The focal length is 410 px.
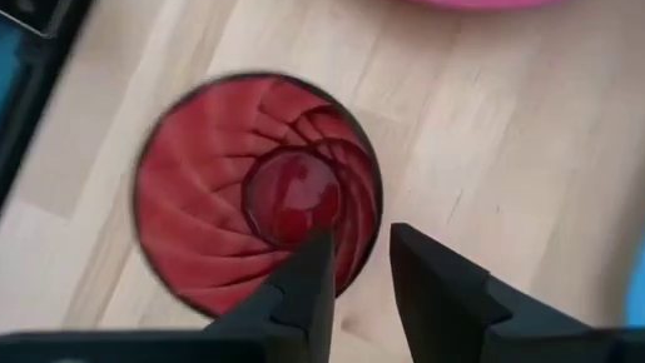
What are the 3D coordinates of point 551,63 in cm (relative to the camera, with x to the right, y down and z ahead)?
(13.8, -7.1, 24.3)

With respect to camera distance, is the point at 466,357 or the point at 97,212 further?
the point at 97,212

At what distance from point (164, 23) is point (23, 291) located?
19.6cm

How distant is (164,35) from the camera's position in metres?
0.261

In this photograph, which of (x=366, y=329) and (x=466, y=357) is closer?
(x=466, y=357)

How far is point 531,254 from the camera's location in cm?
23.8

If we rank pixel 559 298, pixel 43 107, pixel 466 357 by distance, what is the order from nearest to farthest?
pixel 466 357
pixel 559 298
pixel 43 107

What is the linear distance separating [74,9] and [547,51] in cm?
30.3

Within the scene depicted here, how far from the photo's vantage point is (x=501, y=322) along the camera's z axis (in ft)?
0.199

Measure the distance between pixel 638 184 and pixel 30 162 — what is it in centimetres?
37.8

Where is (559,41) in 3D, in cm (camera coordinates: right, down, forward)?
(14.3, -8.4, 24.3)

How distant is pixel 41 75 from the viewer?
26.2cm

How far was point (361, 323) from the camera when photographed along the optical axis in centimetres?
24.2

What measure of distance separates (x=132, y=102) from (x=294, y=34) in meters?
0.114

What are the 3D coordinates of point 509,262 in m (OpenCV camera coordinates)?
(0.110, 0.048, 0.239)

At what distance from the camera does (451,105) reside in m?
0.246

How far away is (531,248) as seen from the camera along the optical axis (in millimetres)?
238

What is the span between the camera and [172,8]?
0.262 meters

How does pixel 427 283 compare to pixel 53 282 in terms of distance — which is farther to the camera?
pixel 53 282

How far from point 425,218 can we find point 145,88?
19.5cm

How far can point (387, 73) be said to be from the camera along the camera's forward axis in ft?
0.819

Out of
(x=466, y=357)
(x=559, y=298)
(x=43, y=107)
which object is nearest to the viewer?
(x=466, y=357)

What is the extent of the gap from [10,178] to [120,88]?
0.094 meters
